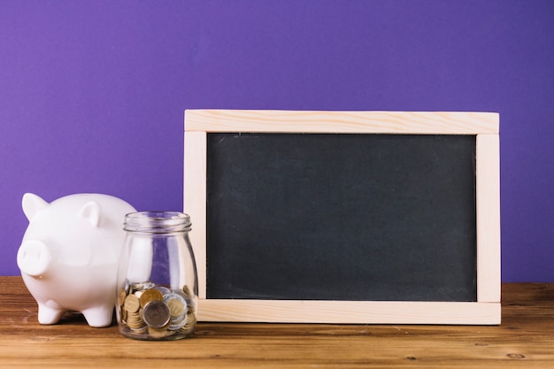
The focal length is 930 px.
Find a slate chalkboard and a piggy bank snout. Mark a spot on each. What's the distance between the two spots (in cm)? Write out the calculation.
Slate chalkboard: at (345, 216), depth ≈ 87.5 cm
Piggy bank snout: at (34, 257), depth ≈ 81.8 cm
Gap across the image ≈ 28.2 cm
Depth gap = 87.5 − 81.8 = 5.7 cm
Straight-line distance = √(gap across the image² + depth gap²) = √(28.2² + 5.7²) = 28.8 cm
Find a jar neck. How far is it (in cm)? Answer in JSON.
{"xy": [157, 222], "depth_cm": 83.5}
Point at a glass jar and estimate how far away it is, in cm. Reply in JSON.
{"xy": [157, 278], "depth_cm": 83.8}
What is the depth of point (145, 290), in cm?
81.8
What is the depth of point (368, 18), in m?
1.039
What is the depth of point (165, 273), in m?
0.838
